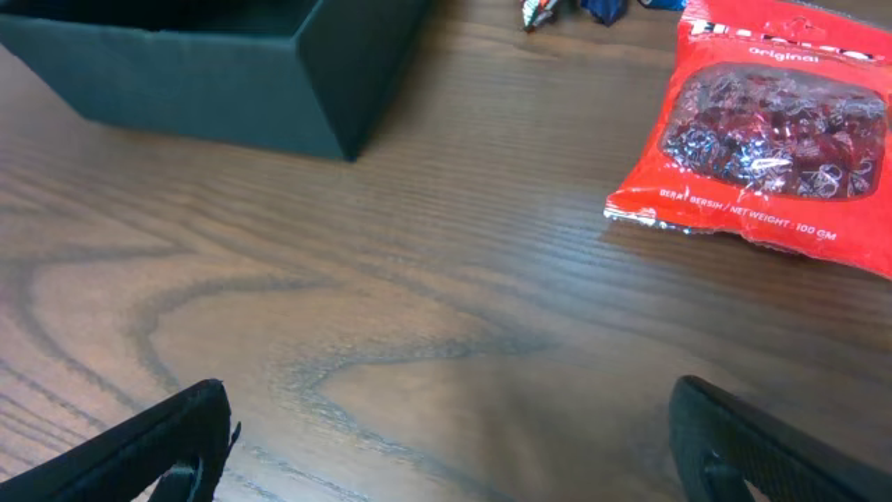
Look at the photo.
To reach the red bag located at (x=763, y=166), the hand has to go right.
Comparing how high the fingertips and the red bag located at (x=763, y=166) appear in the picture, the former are lower.
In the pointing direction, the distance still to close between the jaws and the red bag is 10.7 cm.
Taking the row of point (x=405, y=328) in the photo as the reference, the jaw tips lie below it.
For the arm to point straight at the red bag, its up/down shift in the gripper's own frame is 2.6 cm up.
